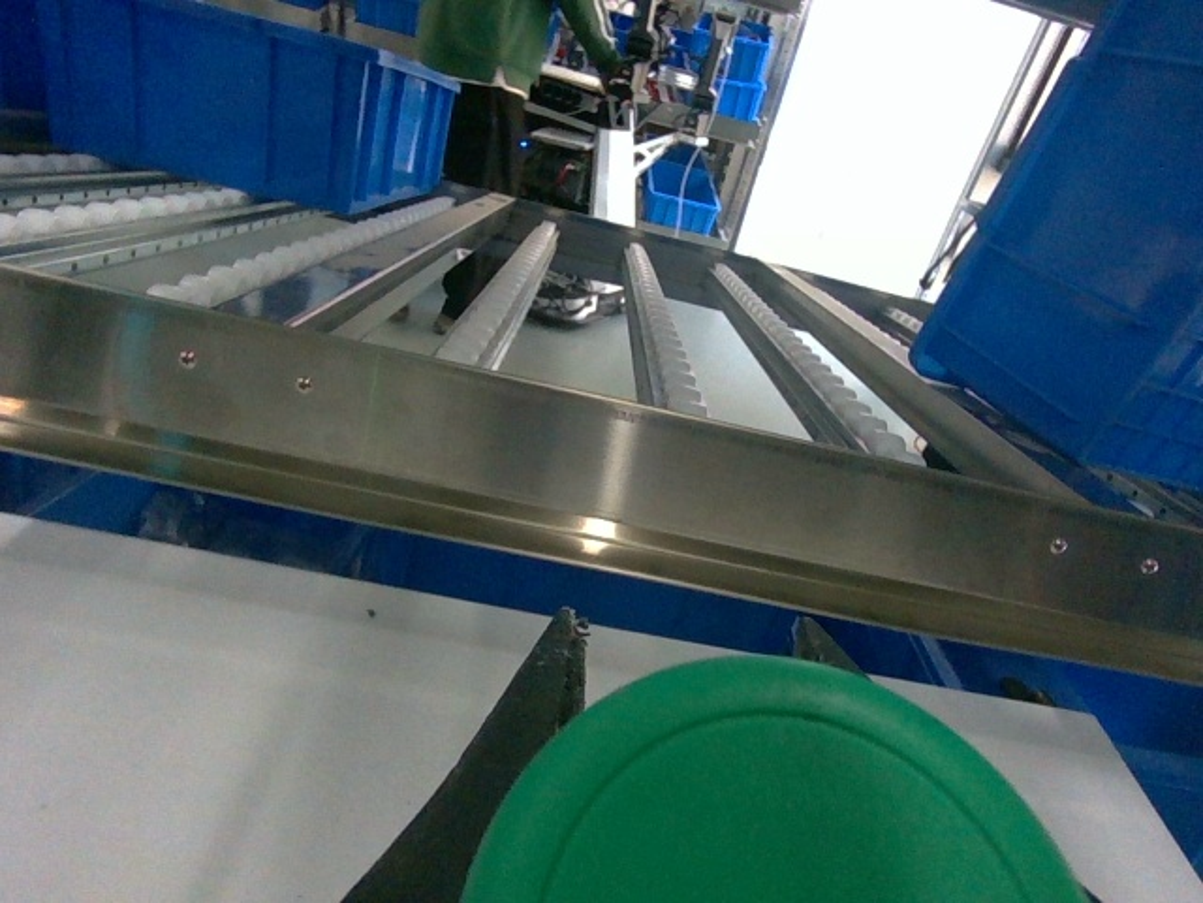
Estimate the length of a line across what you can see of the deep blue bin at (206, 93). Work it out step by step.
Real span ≈ 46.8 cm
Opposite edges: (48, 58), (442, 147)
Span in the image = √((442 - 48)² + (147 - 58)²) = 404 px
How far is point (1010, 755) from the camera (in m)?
0.489
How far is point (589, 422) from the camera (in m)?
0.376
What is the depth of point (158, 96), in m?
0.776
